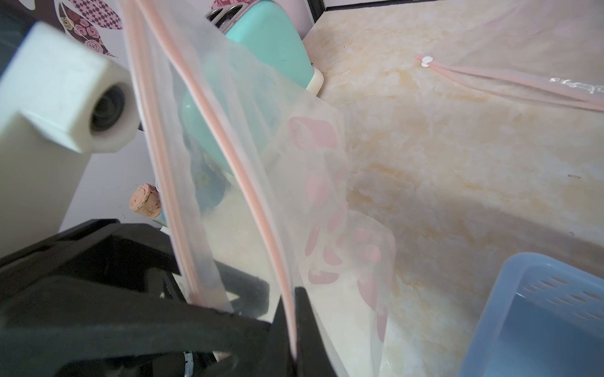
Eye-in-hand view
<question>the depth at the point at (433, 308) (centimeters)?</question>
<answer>The point at (433, 308) sits about 21.9 cm away.</answer>
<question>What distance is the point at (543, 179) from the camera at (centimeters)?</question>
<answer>That's 22.5 cm.</answer>
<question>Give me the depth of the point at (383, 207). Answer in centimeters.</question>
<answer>Around 28.5 cm.</answer>
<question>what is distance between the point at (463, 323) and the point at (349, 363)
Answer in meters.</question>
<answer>Just about 0.121 m.</answer>
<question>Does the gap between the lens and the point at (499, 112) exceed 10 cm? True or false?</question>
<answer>True</answer>
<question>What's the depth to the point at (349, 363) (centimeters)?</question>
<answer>Its depth is about 23.0 cm.</answer>
